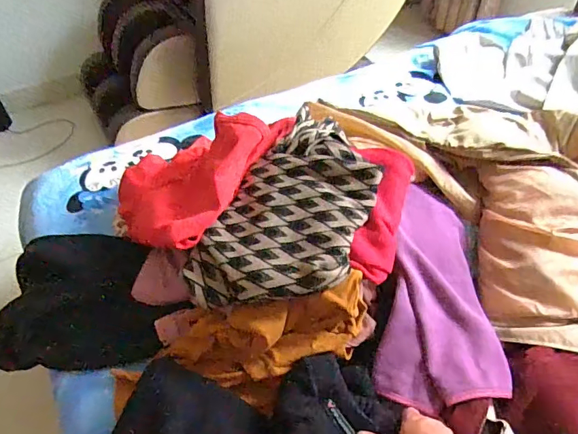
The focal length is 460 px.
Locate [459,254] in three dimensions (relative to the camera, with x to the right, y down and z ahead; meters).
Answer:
(0.255, 0.057, 0.684)

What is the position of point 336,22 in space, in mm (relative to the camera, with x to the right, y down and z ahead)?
(149, -603, 1418)

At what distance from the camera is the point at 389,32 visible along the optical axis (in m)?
2.07

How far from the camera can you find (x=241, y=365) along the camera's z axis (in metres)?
0.61

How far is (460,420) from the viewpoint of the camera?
54.5 cm

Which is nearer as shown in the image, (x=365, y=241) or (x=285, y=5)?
(x=365, y=241)

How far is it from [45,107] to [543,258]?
6.207ft

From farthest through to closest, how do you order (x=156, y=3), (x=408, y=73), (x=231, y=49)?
1. (x=156, y=3)
2. (x=231, y=49)
3. (x=408, y=73)

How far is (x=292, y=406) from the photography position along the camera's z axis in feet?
1.88

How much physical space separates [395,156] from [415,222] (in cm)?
10.4

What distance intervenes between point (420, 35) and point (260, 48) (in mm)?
1051

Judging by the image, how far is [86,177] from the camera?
2.934 ft

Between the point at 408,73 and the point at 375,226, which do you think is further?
the point at 408,73

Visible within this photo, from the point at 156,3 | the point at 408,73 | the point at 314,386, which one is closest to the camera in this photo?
the point at 314,386

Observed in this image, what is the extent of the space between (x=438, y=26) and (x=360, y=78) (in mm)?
1233

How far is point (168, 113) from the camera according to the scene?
1.48m

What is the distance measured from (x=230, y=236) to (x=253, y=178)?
100mm

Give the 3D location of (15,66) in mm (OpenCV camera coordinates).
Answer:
(-1064, -586, 1775)

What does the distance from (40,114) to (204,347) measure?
1.65 metres

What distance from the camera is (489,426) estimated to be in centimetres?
54.4

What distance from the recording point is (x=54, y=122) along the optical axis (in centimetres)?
189.5

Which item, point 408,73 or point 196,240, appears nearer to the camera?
point 196,240

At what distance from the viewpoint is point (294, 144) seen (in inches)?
26.40
